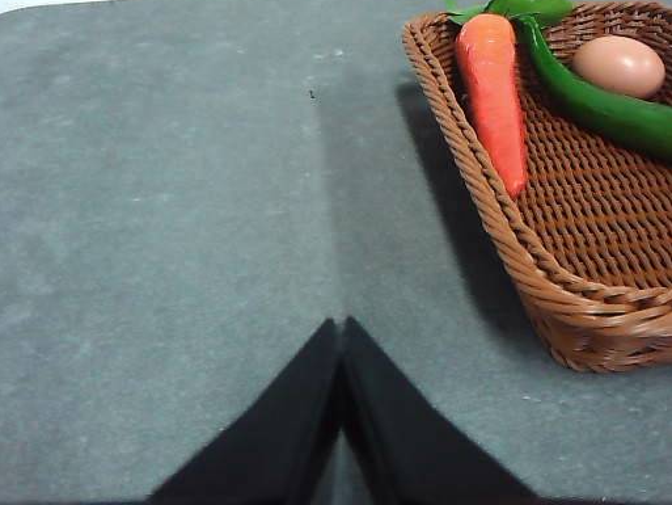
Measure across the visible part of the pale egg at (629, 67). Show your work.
Physical size ≈ 5.9 cm
Endpoints: (577, 50), (665, 79)
Apparent size = √((665 - 577)² + (79 - 50)²) = 93 px
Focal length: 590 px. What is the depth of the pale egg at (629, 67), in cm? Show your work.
Depth = focal length × physical size / apparent size = 590 × 5.9 / 93 = 37.4 cm
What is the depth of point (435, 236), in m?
0.325
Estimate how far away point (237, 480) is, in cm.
6.9
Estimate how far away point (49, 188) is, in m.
0.379
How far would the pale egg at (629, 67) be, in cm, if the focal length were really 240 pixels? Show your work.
Depth = focal length × physical size / apparent size = 240 × 5.9 / 93 = 15.2 cm
